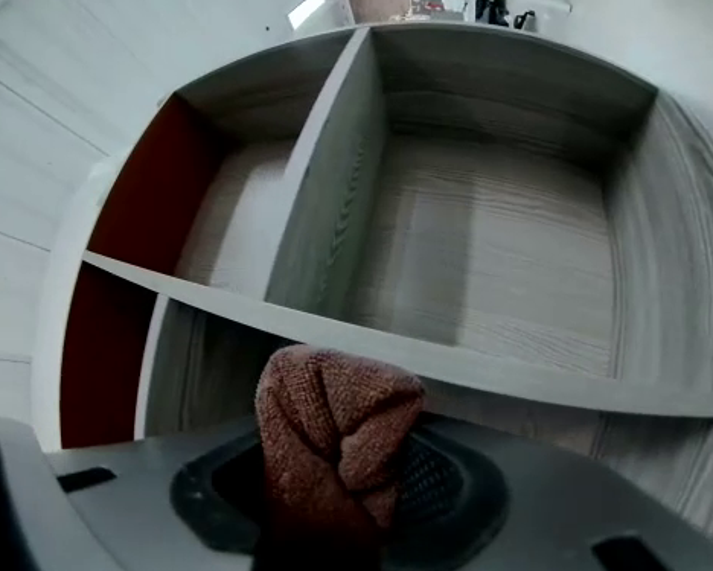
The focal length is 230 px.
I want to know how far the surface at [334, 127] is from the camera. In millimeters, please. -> 126 millimeters
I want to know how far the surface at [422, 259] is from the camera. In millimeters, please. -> 217 millimeters
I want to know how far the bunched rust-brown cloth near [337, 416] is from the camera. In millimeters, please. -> 69 millimeters
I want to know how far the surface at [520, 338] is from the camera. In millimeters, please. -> 180 millimeters
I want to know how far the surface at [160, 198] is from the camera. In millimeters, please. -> 247 millimeters
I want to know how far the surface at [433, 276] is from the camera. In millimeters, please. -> 211 millimeters
